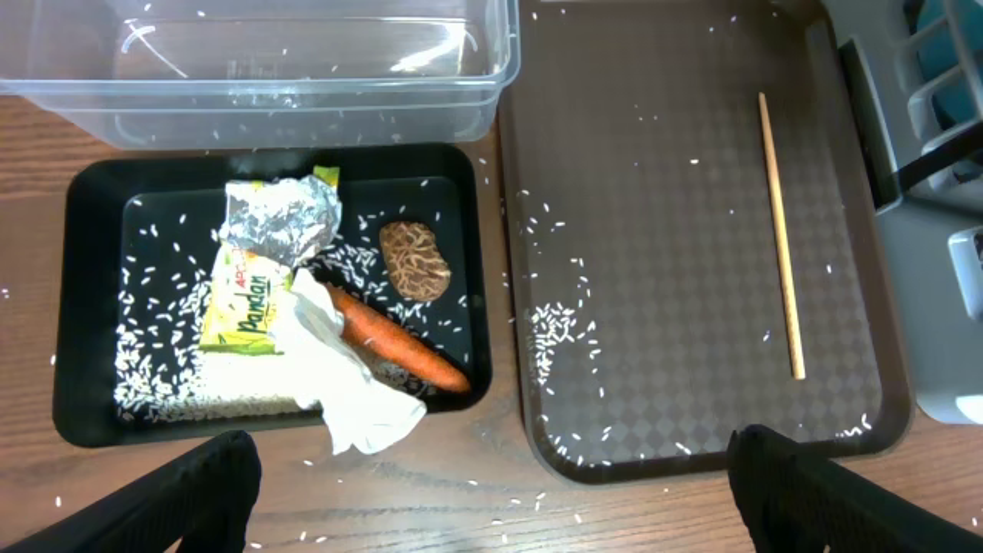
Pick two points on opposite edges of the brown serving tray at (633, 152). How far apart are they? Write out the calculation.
True size ≈ 29.8 cm
Edges: (511, 248), (871, 214)
Size in the image = √((871 − 511)² + (248 − 214)²) = 362 px
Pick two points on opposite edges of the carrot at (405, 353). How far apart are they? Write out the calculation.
True size ≈ 9.7 cm
Edges: (344, 316), (466, 390)
Size in the image = √((466 − 344)² + (390 − 316)²) = 143 px
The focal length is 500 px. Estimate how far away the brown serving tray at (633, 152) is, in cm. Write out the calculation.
Distance = focal length × true size / size in the image = 500 × 29.8 / 362 = 41.2 cm
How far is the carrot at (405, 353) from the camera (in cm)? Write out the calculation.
Distance = focal length × true size / size in the image = 500 × 9.7 / 143 = 33.9 cm
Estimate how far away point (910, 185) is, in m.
0.378
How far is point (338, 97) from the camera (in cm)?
30.6
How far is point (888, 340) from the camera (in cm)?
38.8
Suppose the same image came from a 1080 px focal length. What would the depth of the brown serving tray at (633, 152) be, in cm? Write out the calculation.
Distance = focal length × true size / size in the image = 1080 × 29.8 / 362 = 88.9 cm
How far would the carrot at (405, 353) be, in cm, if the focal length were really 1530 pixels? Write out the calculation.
Distance = focal length × true size / size in the image = 1530 × 9.7 / 143 = 103.8 cm
